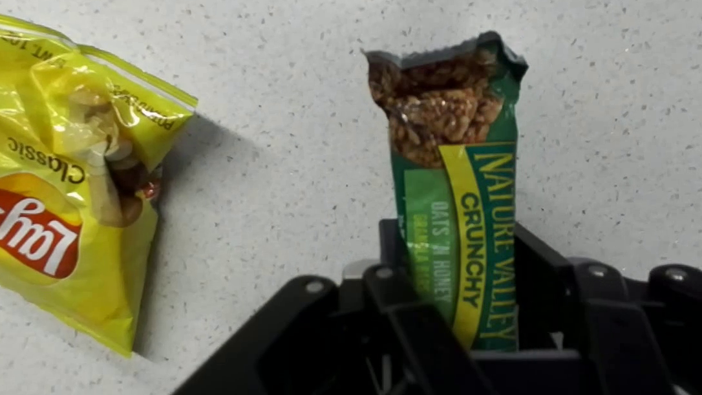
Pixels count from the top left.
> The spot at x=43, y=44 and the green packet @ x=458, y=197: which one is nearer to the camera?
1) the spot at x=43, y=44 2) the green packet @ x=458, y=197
2
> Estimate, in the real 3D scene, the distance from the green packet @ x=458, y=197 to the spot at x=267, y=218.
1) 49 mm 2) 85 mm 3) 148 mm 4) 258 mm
3
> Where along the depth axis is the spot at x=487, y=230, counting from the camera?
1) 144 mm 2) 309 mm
1
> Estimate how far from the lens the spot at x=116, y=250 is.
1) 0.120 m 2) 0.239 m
2
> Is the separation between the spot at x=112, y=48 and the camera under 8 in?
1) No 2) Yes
1
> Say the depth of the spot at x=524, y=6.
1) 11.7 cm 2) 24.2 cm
2
